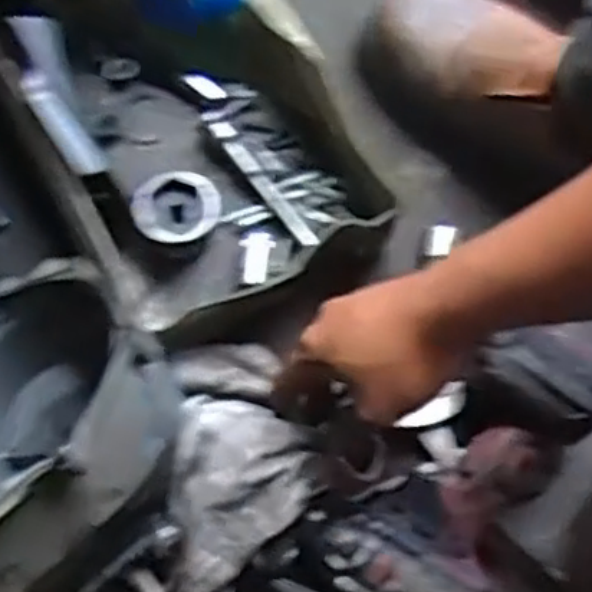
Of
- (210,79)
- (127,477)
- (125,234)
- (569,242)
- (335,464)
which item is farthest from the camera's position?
(210,79)

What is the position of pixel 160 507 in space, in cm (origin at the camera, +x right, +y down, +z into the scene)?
(-8.7, 13.5, 61.7)

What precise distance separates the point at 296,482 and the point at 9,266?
0.27 meters

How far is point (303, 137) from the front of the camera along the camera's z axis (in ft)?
2.44

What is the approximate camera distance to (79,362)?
65.6 cm

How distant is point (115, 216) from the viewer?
2.189 feet

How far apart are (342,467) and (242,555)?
0.08 metres

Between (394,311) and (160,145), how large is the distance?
0.30m

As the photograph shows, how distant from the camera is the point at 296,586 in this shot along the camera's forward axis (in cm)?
62.7

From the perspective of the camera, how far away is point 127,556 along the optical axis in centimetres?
61.4

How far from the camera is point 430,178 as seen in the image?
2.451ft

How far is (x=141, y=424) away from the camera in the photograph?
554 mm

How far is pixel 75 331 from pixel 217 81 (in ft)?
0.75

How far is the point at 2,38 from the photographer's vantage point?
0.69 m

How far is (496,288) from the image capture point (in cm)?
46.5

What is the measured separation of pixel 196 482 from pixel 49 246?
0.677 ft

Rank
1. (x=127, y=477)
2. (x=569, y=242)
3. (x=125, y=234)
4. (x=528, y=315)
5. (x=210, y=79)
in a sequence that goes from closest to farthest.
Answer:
1. (x=569, y=242)
2. (x=528, y=315)
3. (x=127, y=477)
4. (x=125, y=234)
5. (x=210, y=79)

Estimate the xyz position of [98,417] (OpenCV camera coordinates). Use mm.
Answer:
(-106, 65, 518)

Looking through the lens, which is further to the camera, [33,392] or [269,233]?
[269,233]

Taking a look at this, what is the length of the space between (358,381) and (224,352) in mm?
158

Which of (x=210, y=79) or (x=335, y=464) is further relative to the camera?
(x=210, y=79)

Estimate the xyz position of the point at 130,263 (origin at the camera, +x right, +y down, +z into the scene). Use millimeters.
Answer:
(-120, -23, 698)

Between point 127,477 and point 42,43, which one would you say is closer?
point 127,477
